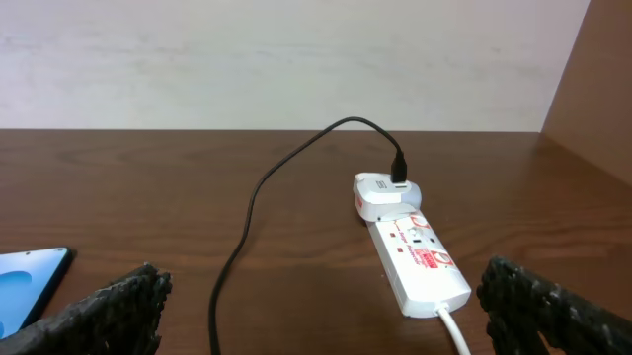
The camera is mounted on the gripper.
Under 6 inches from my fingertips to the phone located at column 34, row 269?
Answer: nope
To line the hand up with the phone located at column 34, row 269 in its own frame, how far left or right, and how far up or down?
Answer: 10.3 inches to the left / 5.2 inches down
